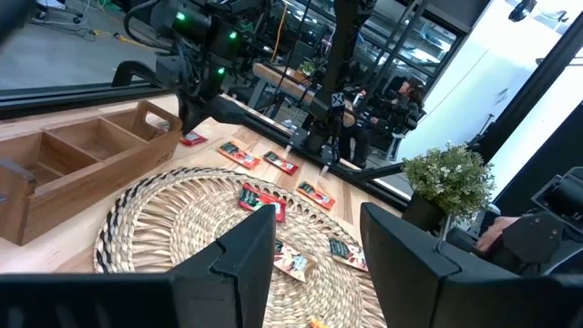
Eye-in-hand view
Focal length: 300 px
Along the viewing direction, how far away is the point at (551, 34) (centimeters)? About 327.9 cm.
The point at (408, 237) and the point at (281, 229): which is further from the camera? The point at (281, 229).
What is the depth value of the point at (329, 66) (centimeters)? About 64.6 cm.
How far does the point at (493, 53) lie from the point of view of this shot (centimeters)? About 347.3 cm.
